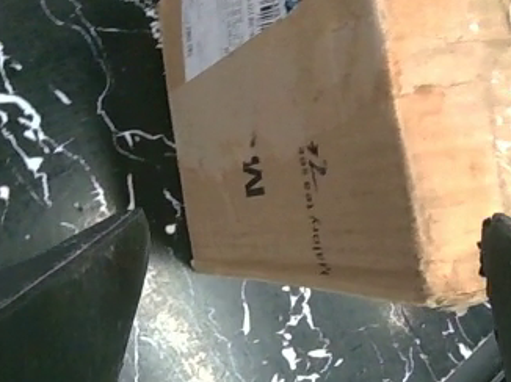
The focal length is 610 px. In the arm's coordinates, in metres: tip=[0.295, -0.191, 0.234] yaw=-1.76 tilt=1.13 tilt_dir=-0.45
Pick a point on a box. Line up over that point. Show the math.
Box: pixel (384, 46)
Where the gripper would land: (121, 247)
Error right in the picture ≈ 0.022 m
Error up in the picture ≈ 0.050 m
Picture right, in the arm's axes = (cos(yaw), sin(yaw)) = (cos(-1.76), sin(-1.76)) = (-0.188, -0.982)
Picture up, in the arm's axes = (-sin(yaw), cos(yaw)) = (0.982, -0.188)
Move = error right * picture right + error up * picture up = 0.022 * (-0.188, -0.982) + 0.050 * (0.982, -0.188) = (0.045, -0.031) m
Target = tip + move = (0.295, -0.191) + (0.045, -0.031) = (0.340, -0.222) m
Length of the move = sqrt(0.045^2 + (-0.031)^2) = 0.055 m
Lined up to begin with (within 0.02 m)? 0.055 >= 0.02, so no
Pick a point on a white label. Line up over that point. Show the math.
White label: pixel (234, 0)
Where the gripper would land: (121, 247)
Error right in the picture ≈ 0.010 m
Error up in the picture ≈ 0.097 m
Picture right, in the arm's axes = (cos(yaw), sin(yaw)) = (cos(-1.76), sin(-1.76)) = (-0.188, -0.982)
Picture up, in the arm's axes = (-sin(yaw), cos(yaw)) = (0.982, -0.188)
Move = error right * picture right + error up * picture up = 0.010 * (-0.188, -0.982) + 0.097 * (0.982, -0.188) = (0.093, -0.028) m
Target = tip + move = (0.295, -0.191) + (0.093, -0.028) = (0.388, -0.219) m
Length of the move = sqrt(0.093^2 + (-0.028)^2) = 0.097 m
Lined up to begin with (within 0.02 m)? 0.097 >= 0.02, so no
